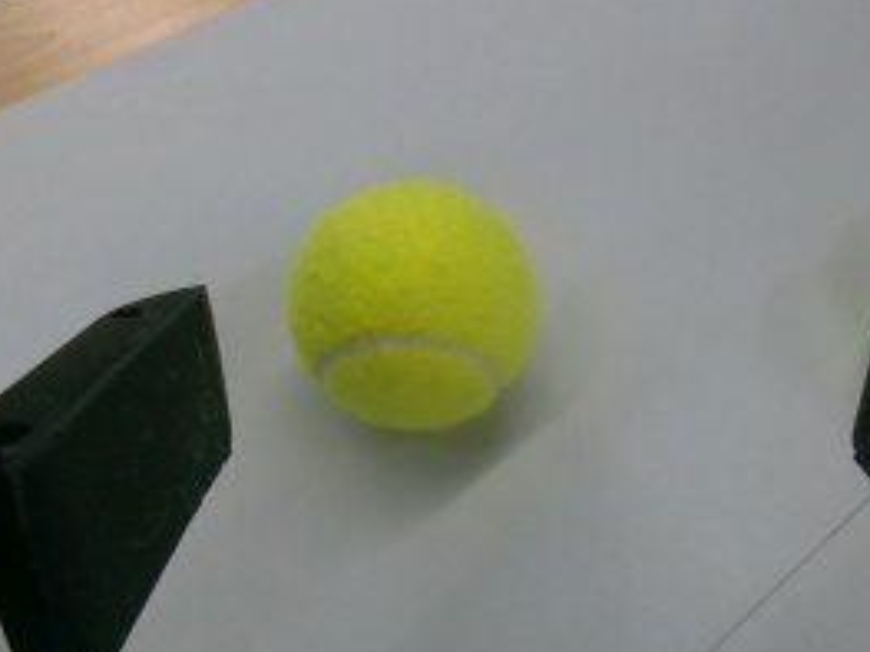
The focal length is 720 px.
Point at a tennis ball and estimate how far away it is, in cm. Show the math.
Location: (411, 296)
Edges: (289, 304), (537, 304)
Apparent size = 537 - 289 = 248 px
Physical size ~ 6.2 cm
Depth = focal length * physical size / apparent size = 720 * 6.2 / 248 = 18.0 cm
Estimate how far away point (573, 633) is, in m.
0.188
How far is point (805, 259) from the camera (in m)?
0.248
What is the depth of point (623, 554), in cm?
19.9
